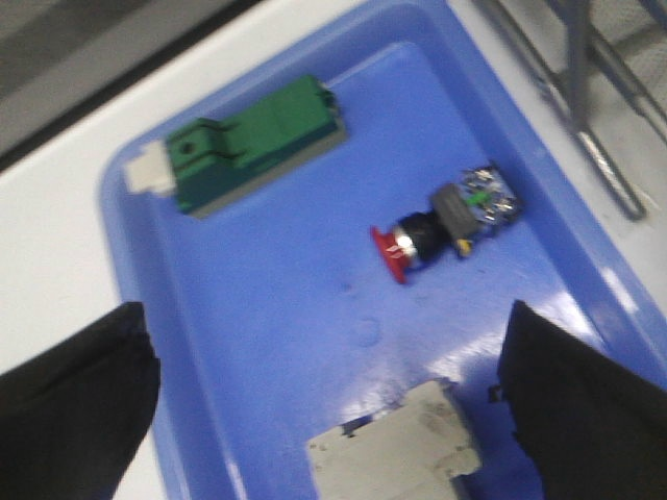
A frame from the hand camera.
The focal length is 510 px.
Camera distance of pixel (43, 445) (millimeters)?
66

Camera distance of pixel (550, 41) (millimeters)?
311

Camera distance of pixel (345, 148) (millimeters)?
335

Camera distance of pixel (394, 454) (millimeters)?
240

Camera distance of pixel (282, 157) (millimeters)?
326

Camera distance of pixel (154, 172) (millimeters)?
314

